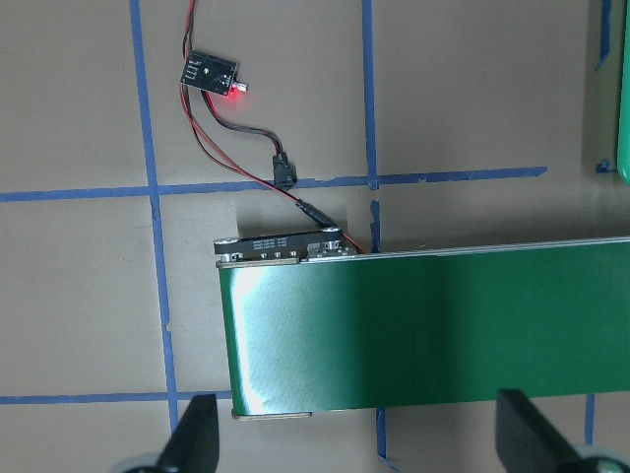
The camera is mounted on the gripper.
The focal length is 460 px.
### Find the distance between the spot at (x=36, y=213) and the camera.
507 millimetres

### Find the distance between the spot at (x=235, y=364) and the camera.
449 millimetres

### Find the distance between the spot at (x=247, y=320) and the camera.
442 millimetres

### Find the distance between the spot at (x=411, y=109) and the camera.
481 millimetres

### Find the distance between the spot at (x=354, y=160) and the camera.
490 millimetres

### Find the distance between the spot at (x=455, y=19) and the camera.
467 millimetres

